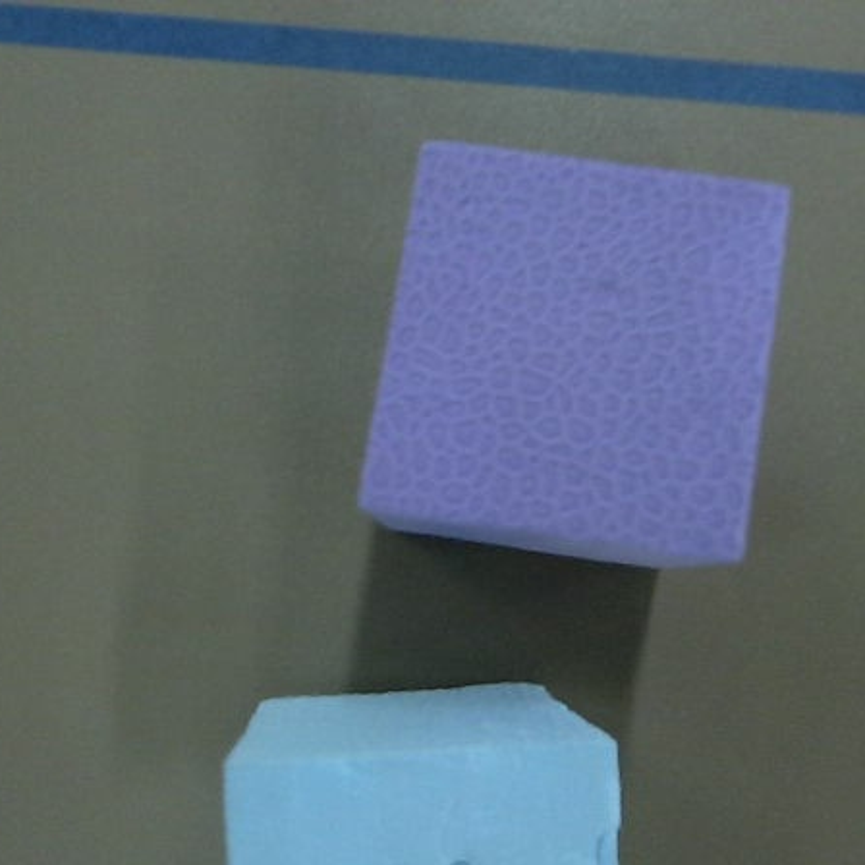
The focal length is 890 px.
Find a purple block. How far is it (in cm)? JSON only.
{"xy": [570, 406], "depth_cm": 14.0}
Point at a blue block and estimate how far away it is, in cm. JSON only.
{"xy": [454, 806], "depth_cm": 12.4}
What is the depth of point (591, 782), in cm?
12.6
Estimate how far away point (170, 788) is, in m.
0.197
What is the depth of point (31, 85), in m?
0.215
